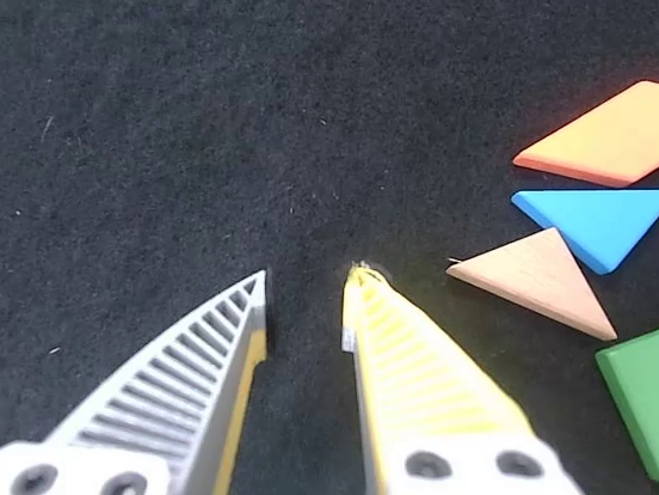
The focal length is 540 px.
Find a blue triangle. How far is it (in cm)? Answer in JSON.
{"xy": [602, 224], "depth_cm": 15.5}
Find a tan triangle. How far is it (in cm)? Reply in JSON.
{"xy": [533, 272], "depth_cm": 15.0}
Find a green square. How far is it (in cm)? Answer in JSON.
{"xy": [650, 370], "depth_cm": 14.3}
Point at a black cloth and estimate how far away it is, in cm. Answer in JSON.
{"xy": [183, 109], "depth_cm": 17.5}
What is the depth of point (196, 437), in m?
0.09
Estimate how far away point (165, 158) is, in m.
0.17
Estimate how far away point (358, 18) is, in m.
0.18
